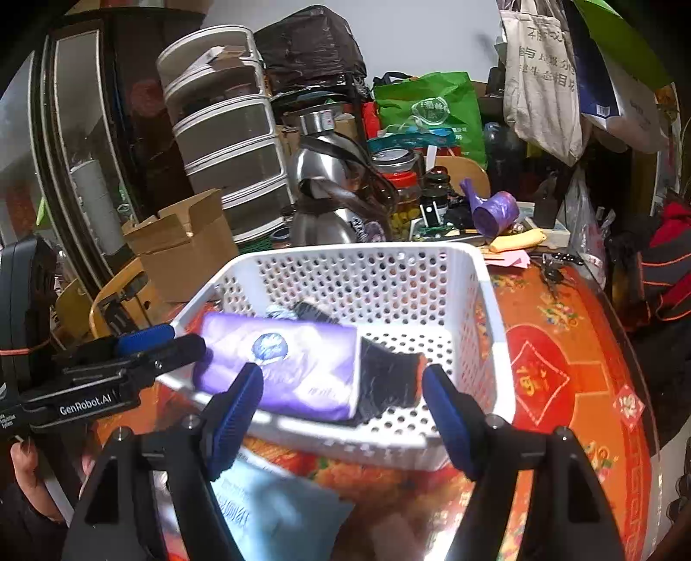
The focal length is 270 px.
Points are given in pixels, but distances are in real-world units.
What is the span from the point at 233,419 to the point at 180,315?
221 millimetres

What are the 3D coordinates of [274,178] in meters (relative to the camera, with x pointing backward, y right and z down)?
(-0.533, -0.149, -0.262)

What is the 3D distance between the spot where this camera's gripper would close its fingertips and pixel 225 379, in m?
0.094

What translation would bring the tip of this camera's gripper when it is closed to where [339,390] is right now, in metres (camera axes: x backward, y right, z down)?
(-0.039, -0.003, 0.026)

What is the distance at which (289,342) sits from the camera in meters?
0.180

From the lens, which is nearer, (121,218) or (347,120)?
(347,120)

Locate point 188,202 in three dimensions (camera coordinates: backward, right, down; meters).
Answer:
(-0.485, -0.336, -0.207)

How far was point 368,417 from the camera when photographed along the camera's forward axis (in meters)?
0.239

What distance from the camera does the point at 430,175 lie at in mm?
563

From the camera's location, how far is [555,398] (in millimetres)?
205

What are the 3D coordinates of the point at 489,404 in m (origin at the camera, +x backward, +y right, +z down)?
(-0.131, 0.088, 0.065)

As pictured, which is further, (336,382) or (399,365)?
(399,365)

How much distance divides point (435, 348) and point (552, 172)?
2.436 ft

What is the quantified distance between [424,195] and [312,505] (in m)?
0.516

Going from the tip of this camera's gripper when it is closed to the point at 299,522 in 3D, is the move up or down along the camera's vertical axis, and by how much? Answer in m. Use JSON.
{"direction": "down", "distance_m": 0.131}

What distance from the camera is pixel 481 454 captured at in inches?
2.50

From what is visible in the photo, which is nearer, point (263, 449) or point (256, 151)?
point (263, 449)

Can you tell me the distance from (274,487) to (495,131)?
1120 millimetres

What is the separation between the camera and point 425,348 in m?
0.299

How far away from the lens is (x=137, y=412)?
297 millimetres

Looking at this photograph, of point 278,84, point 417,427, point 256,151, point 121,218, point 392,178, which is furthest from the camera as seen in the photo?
point 121,218

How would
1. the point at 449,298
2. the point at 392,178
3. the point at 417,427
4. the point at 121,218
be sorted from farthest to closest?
1. the point at 121,218
2. the point at 392,178
3. the point at 449,298
4. the point at 417,427

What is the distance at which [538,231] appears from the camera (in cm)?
39.5

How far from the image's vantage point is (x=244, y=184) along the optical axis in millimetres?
502

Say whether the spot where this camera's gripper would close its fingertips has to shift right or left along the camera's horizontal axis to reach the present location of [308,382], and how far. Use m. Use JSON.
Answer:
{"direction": "left", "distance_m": 0.023}

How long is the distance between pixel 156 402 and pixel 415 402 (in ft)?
1.217

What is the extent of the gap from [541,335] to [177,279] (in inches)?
25.45
